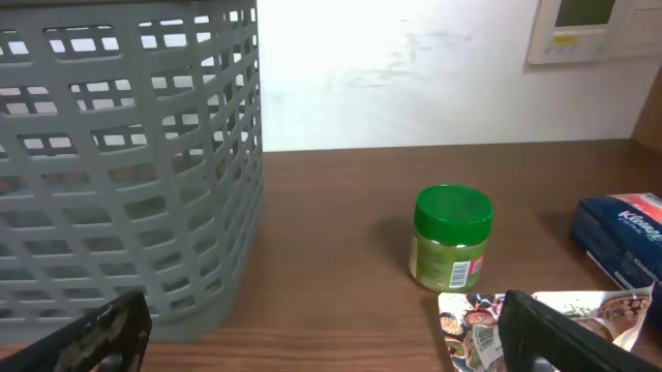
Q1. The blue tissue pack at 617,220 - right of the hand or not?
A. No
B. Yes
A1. B

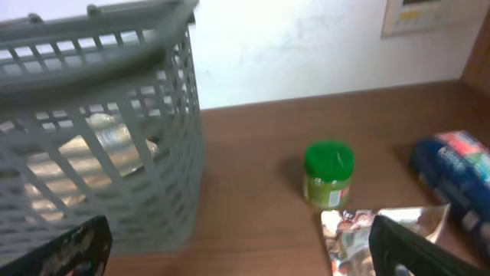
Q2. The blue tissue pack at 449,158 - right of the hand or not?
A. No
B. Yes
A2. B

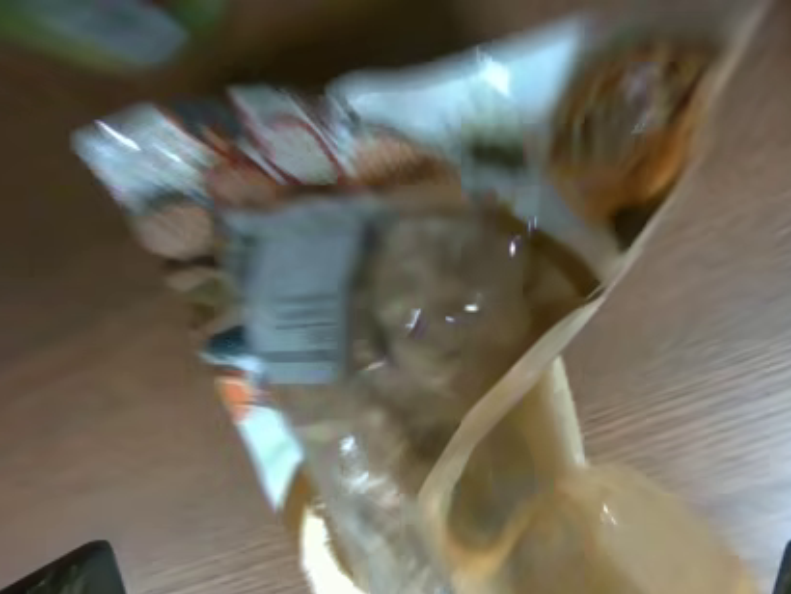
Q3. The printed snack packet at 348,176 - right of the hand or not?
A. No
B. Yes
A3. A

